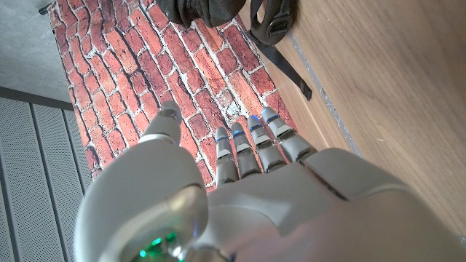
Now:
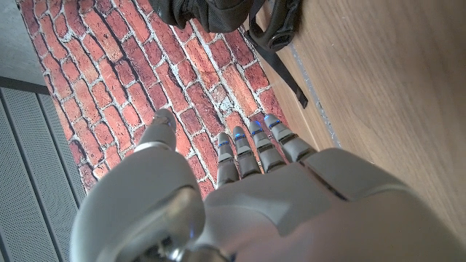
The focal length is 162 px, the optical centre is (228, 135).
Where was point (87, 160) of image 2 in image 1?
[99, 165]
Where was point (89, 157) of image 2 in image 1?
[101, 163]
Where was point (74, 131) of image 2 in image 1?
[90, 138]
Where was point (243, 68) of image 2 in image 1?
[249, 73]
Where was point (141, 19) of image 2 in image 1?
[155, 34]
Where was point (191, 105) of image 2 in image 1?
[199, 110]
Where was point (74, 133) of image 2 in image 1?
[90, 140]
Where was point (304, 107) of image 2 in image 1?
[309, 99]
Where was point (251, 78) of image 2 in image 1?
[257, 82]
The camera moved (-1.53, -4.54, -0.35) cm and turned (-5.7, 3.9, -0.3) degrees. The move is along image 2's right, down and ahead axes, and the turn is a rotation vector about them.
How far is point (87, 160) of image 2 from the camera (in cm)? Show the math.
Match in image 1: (99, 165)
Lens distortion: small
With the camera's turn undone = (99, 165) rotated by (5.7, -3.9, 0.3) degrees = (82, 149)
Disparity in y = 149 - 160 = -11 px
Pixels from centre = 149 - 135 = 14 px
Depth = (focal length × move down - pixels from centre × move ahead) / disparity = (162 × (-4.54) - 14 × (-0.35)) / (-11) = (-735.48 - (-4.9)) / (-11) = -730.58 / (-11) = 66.4 cm
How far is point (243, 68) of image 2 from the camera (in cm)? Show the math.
Match in image 1: (249, 73)
Lens distortion: small, but non-square pixels can throw off triangulation
Estimated depth ≈ 57.3 cm
